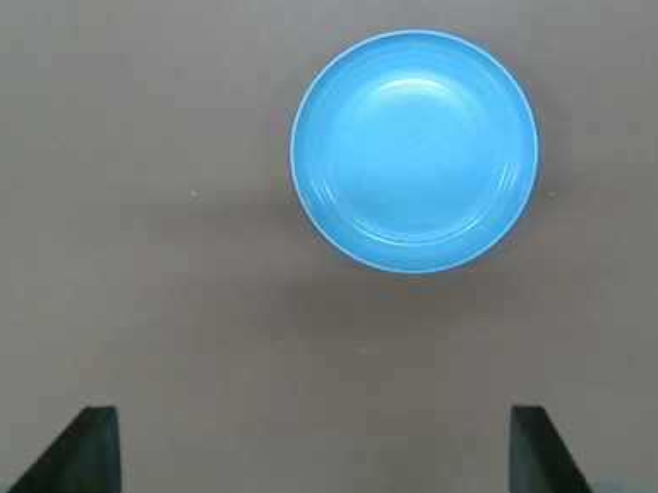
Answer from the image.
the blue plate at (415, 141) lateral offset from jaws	0.057 meters to the right
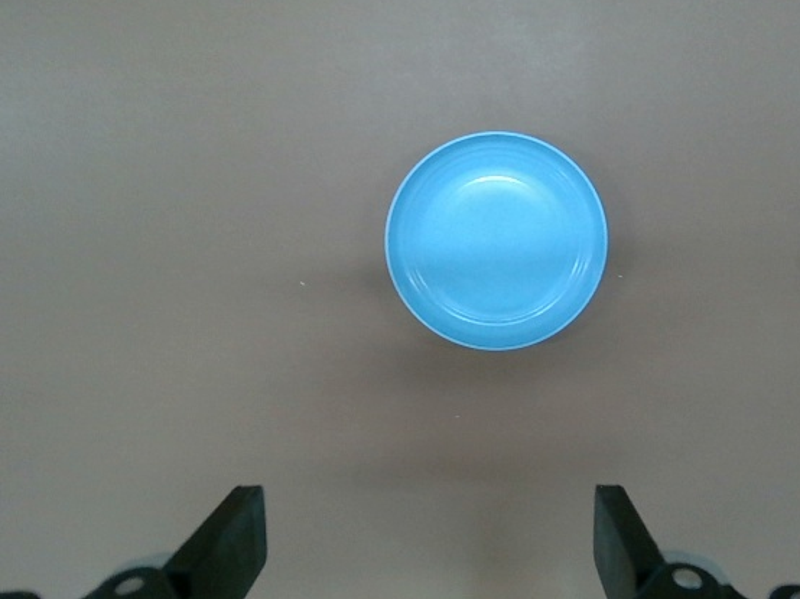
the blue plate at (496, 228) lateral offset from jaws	0.036 meters to the right
